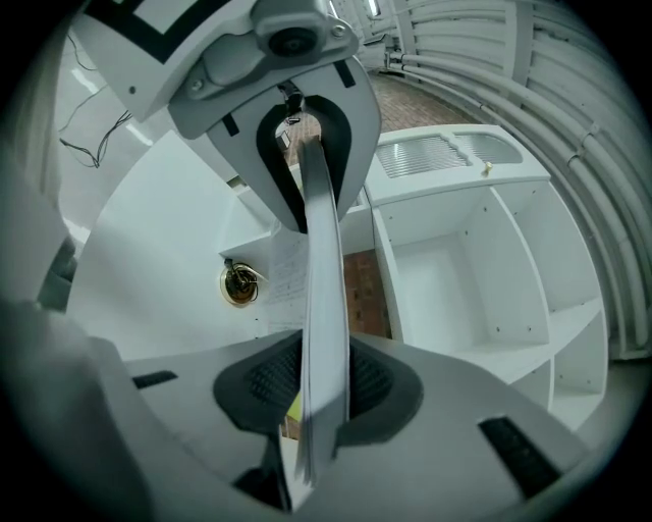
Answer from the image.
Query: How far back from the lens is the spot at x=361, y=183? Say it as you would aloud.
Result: Ten centimetres
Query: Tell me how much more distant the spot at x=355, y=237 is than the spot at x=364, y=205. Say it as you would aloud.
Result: Ten centimetres
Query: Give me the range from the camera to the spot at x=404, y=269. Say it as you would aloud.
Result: Forty-nine centimetres
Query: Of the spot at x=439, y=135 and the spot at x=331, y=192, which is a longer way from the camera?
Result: The spot at x=439, y=135
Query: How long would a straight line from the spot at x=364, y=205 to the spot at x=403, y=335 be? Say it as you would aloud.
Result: Twenty-eight centimetres
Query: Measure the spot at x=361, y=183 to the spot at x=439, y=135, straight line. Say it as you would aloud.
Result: Fifty-four centimetres
